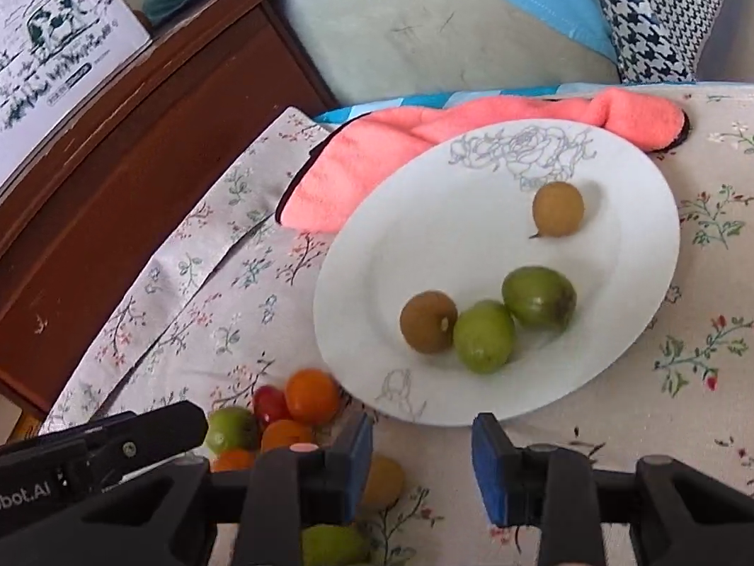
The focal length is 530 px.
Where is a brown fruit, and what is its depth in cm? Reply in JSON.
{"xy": [430, 314], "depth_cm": 24.7}
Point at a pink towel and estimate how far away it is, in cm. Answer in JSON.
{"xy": [379, 142], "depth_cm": 38.1}
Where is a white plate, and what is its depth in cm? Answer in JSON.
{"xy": [449, 225], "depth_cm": 31.3}
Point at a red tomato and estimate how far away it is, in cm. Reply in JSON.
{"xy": [268, 401], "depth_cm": 27.7}
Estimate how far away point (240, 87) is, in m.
0.477
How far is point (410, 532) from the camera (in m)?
0.210
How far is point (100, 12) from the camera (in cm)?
38.7
